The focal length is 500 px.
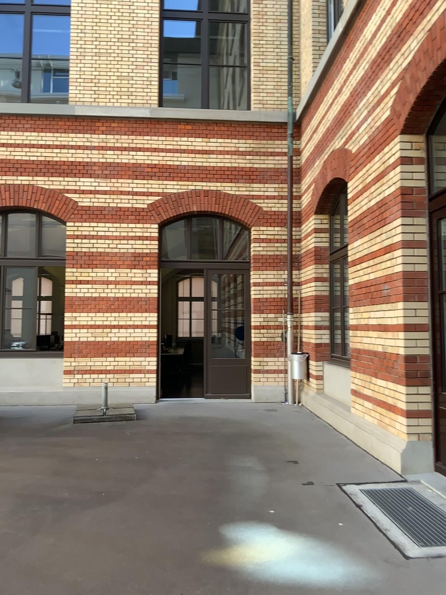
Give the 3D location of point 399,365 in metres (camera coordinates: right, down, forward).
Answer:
(1.70, 0.67, 4.78)

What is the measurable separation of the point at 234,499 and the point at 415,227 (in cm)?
289

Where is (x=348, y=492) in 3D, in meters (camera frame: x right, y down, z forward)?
(0.99, 1.57, 3.95)

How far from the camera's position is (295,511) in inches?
142

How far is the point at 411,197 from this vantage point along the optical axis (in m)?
4.66

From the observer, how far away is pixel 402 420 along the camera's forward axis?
15.6 feet

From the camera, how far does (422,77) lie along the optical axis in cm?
421

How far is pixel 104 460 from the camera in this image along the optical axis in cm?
490

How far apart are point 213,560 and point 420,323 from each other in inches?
109

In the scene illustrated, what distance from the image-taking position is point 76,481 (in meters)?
4.29

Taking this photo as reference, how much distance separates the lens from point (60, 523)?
3.44 meters

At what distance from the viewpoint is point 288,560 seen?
2869mm

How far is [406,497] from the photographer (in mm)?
3855

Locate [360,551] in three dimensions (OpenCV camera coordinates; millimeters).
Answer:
(815, 1527, 2969)

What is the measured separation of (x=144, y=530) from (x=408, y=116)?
4.15 metres
